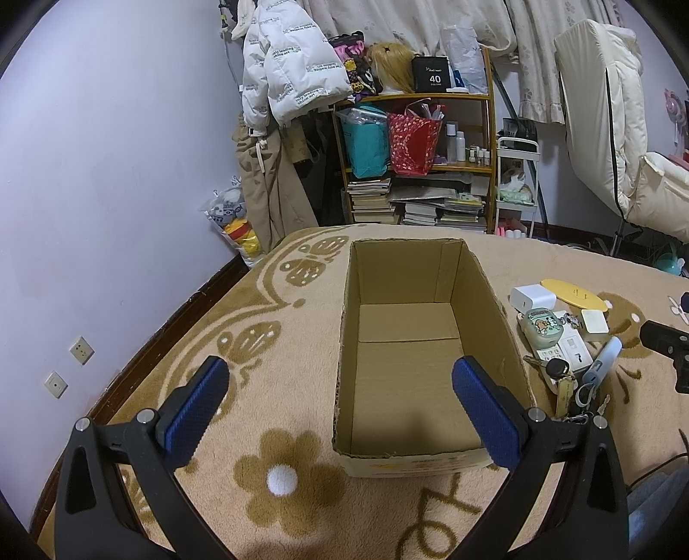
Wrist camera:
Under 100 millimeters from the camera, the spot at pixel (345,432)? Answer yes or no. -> No
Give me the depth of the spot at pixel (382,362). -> I'd say 12.0 inches.
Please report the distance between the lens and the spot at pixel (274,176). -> Maybe 42.3 inches.
